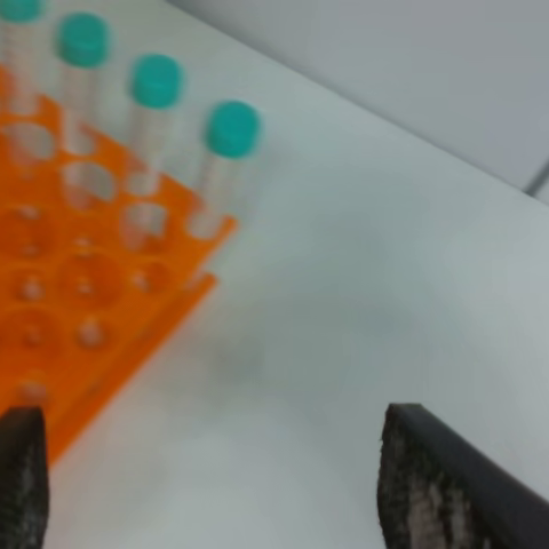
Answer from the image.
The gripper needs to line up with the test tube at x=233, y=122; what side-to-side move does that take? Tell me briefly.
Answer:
0.7 inches to the right, more or less.
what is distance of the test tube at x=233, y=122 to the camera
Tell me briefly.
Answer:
Roughly 10.6 inches from the viewpoint.
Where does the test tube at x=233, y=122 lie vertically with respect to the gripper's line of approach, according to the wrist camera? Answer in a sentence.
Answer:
Jog 1.0 inches up.
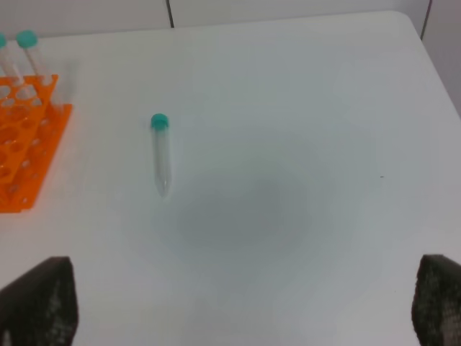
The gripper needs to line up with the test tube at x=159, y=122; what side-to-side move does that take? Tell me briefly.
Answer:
3.1 inches to the left, more or less.
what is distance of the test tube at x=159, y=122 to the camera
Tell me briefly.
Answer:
Roughly 21.1 inches from the viewpoint.
